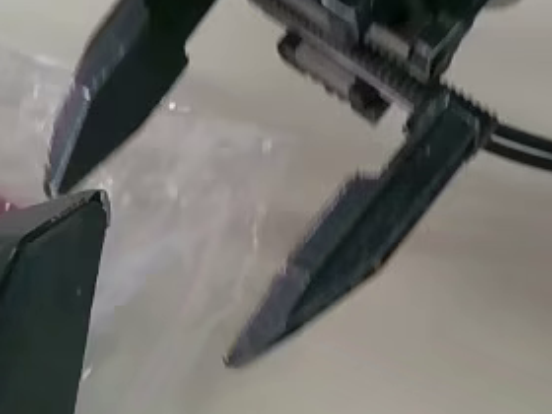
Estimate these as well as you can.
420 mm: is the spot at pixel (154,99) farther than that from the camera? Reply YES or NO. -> NO.
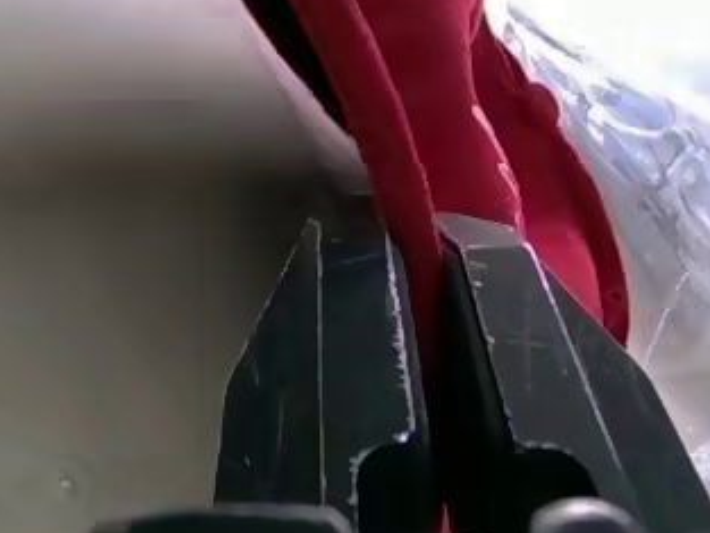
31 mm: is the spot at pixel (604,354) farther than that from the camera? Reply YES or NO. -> YES.
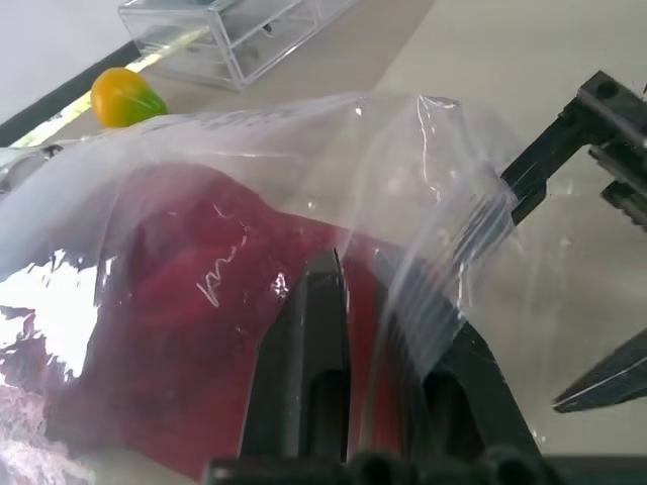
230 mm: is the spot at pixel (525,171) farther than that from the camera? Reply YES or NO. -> NO.
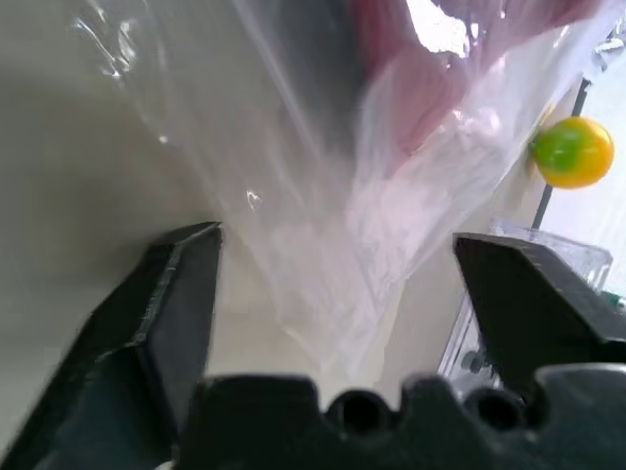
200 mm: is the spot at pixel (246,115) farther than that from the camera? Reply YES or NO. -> NO.
